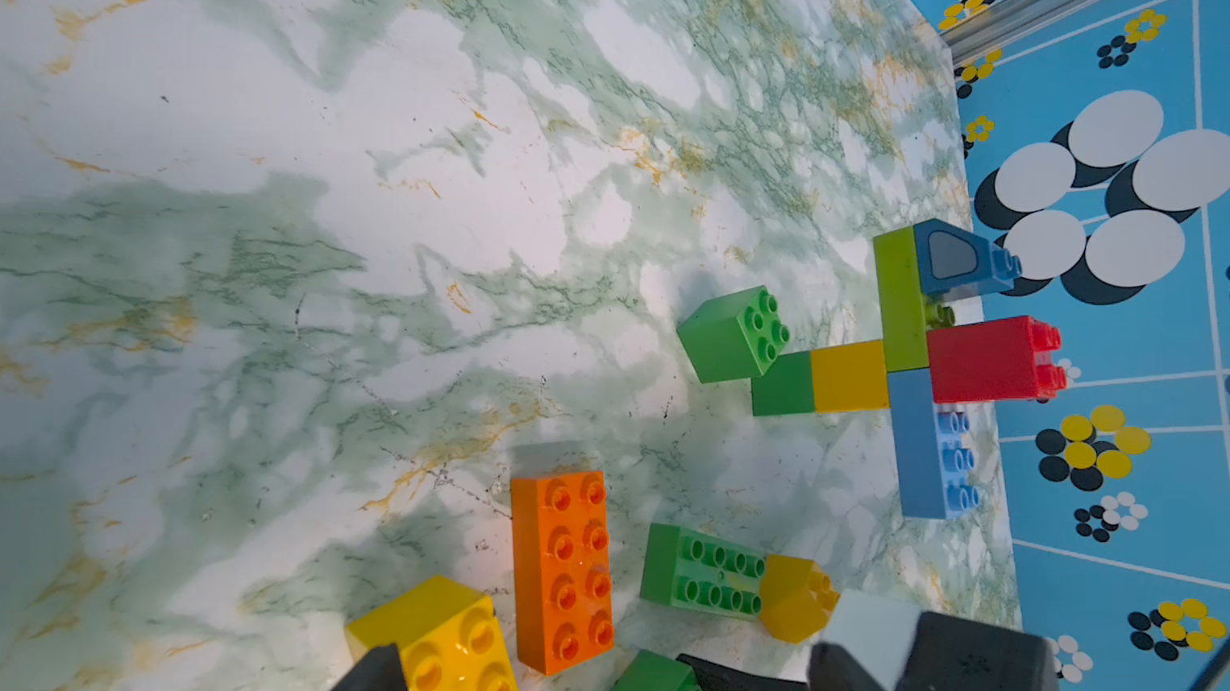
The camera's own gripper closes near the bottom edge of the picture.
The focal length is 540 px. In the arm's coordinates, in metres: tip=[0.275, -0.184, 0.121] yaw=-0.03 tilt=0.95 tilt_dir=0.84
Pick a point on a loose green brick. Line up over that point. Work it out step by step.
Loose green brick: pixel (734, 333)
Where the gripper would land: (371, 590)
Offset right in the image ~ 0.147 m
Offset up in the image ~ 0.097 m
Image right, in the arm's axes = (cos(yaw), sin(yaw)) = (cos(-0.03), sin(-0.03)) = (1.000, -0.030)
Image up, in the arm's axes = (-sin(yaw), cos(yaw)) = (0.030, 1.000)
Move = offset right * image right + offset up * image up = 0.147 * (1.000, -0.030) + 0.097 * (0.030, 1.000) = (0.150, 0.093) m
New position = tip + move = (0.275, -0.184) + (0.150, 0.093) = (0.425, -0.091) m
Length of the move = sqrt(0.150**2 + 0.093**2) = 0.176 m
Lined up already (within 0.02 m)? 0.176 >= 0.02, so no
